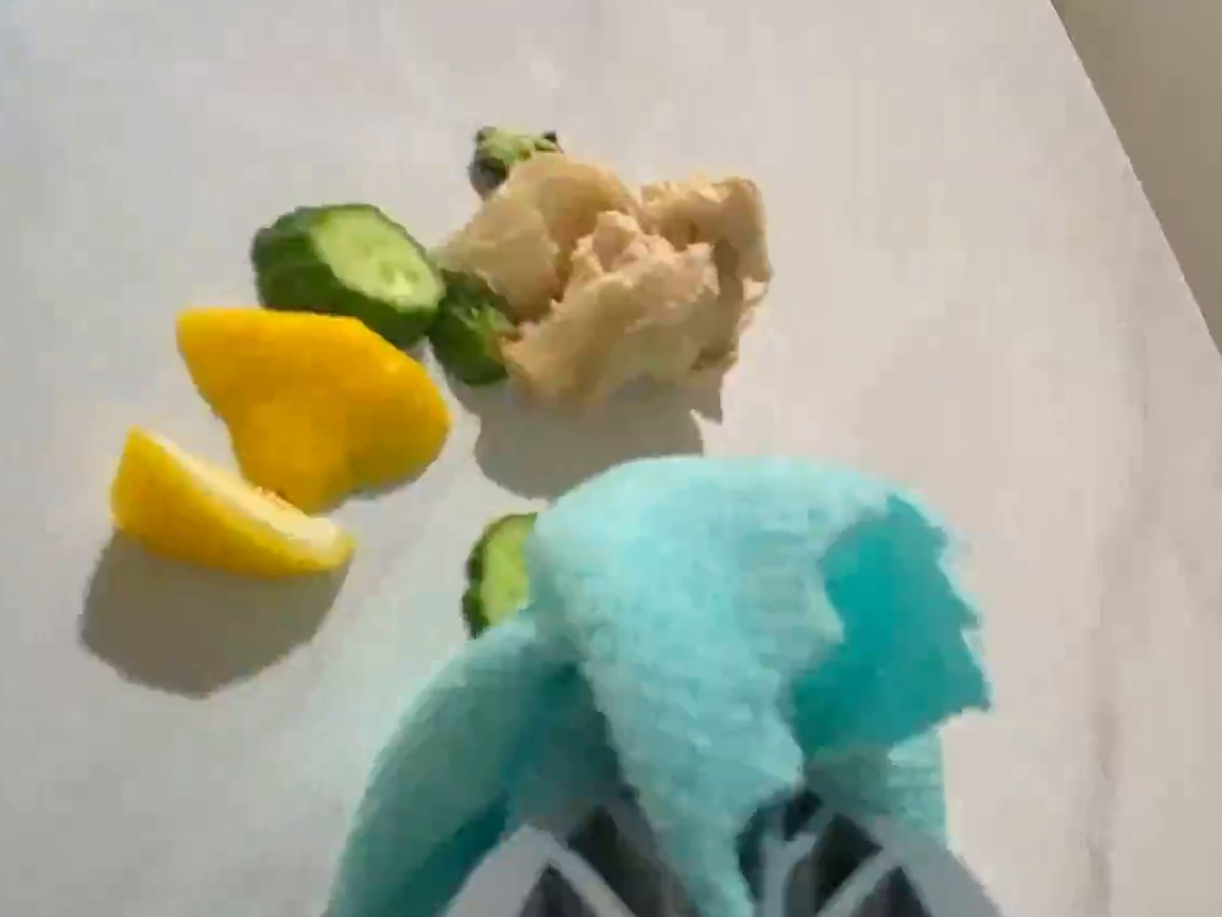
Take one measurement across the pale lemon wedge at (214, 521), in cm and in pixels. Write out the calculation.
Real span ≈ 2.7 cm
Edges: (116, 473), (319, 573)
Span in the image = √((319 - 116)² + (573 - 473)²) = 226 px
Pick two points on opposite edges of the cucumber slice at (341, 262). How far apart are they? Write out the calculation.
Real span ≈ 2.9 cm
Edges: (255, 237), (442, 292)
Span in the image = √((442 - 255)² + (292 - 237)²) = 195 px
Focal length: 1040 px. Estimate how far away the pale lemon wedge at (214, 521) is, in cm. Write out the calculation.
Depth = focal length · real span / span in the image = 1040 · 2.7 / 226 = 12.4 cm
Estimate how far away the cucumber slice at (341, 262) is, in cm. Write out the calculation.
Depth = focal length · real span / span in the image = 1040 · 2.9 / 195 = 15.5 cm
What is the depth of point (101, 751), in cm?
10.9
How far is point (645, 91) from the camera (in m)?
0.259
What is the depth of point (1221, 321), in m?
0.910
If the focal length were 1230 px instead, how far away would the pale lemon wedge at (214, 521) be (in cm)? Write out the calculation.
Depth = focal length · real span / span in the image = 1230 · 2.7 / 226 = 14.7 cm
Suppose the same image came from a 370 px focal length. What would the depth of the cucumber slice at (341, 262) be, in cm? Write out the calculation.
Depth = focal length · real span / span in the image = 370 · 2.9 / 195 = 5.5 cm
